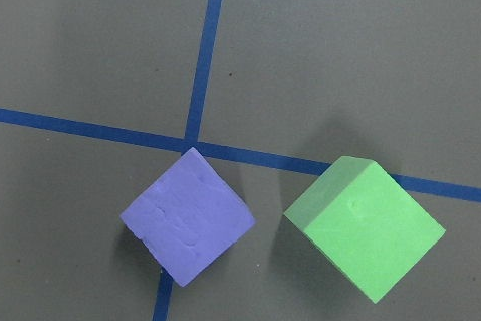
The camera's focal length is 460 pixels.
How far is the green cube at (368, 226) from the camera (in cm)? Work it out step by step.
True size ≈ 7.7 cm
Edges: (319, 178), (410, 267)
Apparent size = √((410 − 319)² + (267 − 178)²) = 127 px
Distance = focal length × true size / apparent size = 460 × 7.7 / 127 = 27.9 cm
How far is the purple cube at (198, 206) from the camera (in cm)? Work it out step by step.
True size ≈ 6.1 cm
Edges: (150, 251), (225, 183)
Apparent size = √((225 − 150)² + (251 − 183)²) = 101 px
Distance = focal length × true size / apparent size = 460 × 6.1 / 101 = 27.8 cm
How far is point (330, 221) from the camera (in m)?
0.275
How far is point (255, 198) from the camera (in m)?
0.337
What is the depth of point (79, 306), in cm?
33.8
